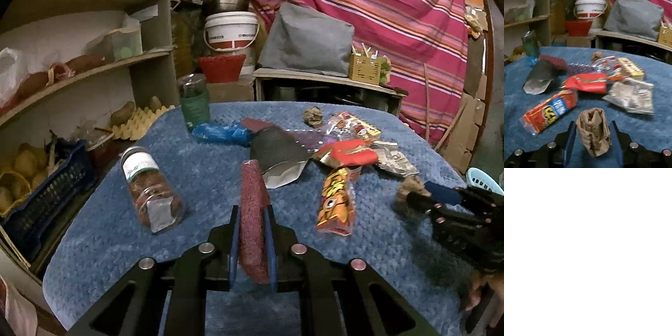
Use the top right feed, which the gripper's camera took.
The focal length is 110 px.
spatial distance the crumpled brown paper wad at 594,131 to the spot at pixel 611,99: 10.2 cm
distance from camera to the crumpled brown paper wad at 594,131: 10.8 cm
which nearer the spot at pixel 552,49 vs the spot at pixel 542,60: The spot at pixel 542,60
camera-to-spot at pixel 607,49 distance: 92.8 cm
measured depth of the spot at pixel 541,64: 25.8 cm
